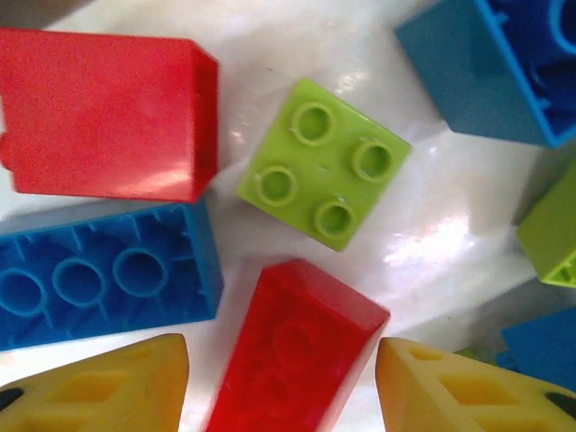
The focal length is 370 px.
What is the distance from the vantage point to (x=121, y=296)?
0.10 m

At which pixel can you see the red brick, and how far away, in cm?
[295,357], 8.6 cm

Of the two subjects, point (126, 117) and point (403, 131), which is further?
point (403, 131)

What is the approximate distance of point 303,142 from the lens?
0.271 ft

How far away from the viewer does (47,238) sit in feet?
0.30

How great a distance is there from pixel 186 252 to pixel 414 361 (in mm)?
59

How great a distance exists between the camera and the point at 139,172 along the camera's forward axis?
0.244ft

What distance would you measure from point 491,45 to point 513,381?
61 mm

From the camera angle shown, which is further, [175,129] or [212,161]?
[212,161]

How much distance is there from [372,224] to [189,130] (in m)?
0.06

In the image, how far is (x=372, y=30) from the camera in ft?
0.32

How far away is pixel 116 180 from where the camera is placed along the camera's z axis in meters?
0.07

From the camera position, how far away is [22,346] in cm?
9.5

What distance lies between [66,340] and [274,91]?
3.43 inches

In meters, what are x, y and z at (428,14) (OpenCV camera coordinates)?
(0.029, -0.041, 0.075)

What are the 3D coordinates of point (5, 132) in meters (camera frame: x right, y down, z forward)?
(-0.057, -0.017, 0.072)

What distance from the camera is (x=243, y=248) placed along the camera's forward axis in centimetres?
11.4

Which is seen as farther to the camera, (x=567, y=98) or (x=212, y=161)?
(x=212, y=161)
